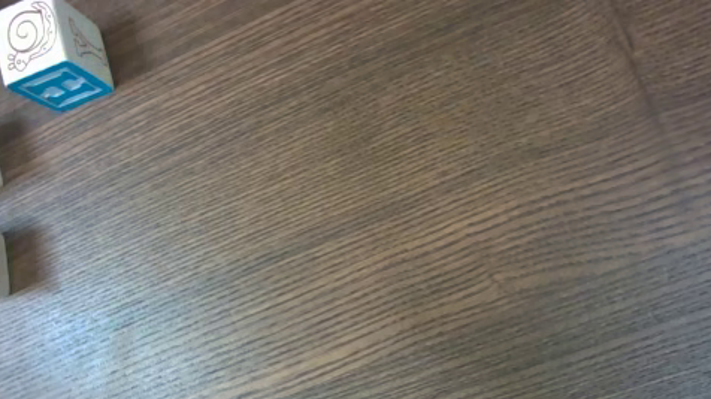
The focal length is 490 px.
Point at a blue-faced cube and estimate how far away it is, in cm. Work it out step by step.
Location: (51, 50)
Edge pixels: (1, 66), (102, 41)
Span in the image = √((102 − 1)² + (66 − 41)²) = 104 px
Actual span ≈ 4.1 cm
Depth = focal length × actual span / span in the image = 490 × 4.1 / 104 = 19.3 cm
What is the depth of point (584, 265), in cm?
18.2
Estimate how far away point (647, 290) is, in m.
0.18
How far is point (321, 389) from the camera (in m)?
0.20
